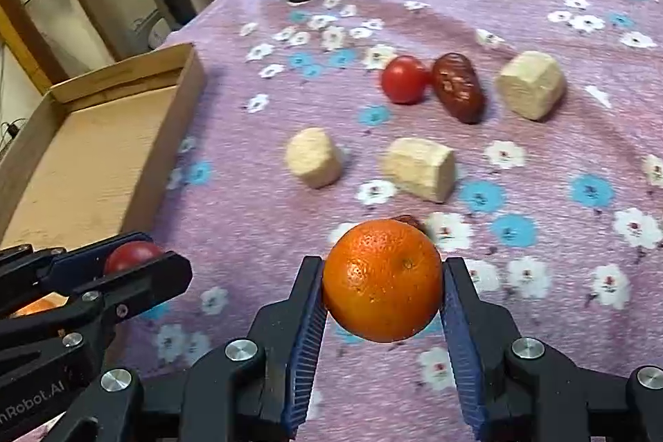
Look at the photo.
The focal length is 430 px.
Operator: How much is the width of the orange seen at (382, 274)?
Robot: Maybe 3.1 centimeters.
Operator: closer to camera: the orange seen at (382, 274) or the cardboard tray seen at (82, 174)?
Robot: I'd say the orange.
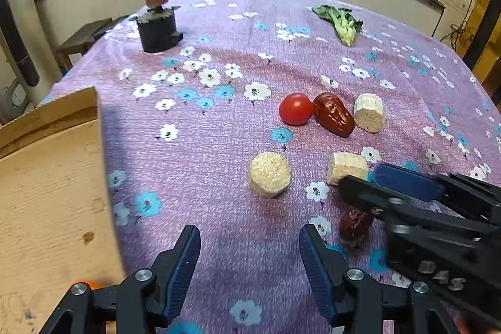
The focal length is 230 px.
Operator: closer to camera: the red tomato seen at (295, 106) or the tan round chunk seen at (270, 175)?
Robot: I'd say the tan round chunk.
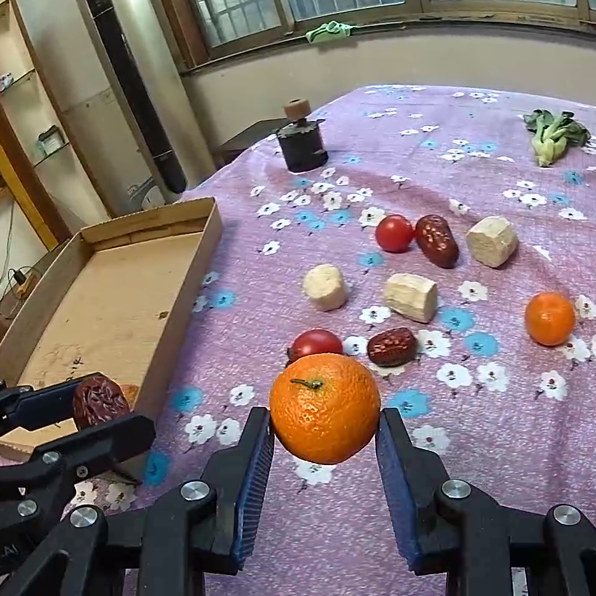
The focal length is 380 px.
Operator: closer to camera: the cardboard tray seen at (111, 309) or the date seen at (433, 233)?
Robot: I'd say the date.
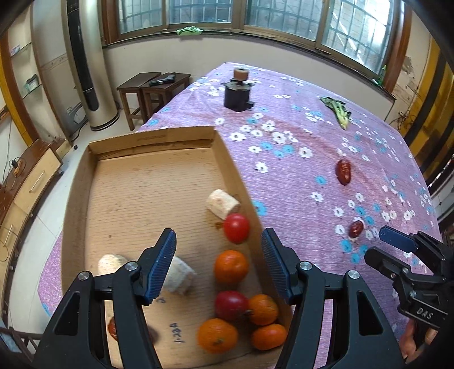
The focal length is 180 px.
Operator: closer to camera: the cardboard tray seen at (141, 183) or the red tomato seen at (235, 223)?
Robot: I'd say the red tomato.
